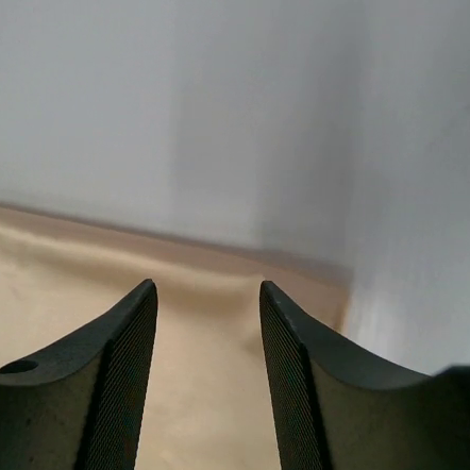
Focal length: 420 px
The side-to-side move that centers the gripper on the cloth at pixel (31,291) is 0.134 m left.
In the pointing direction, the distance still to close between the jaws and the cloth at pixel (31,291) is 0.085 m.
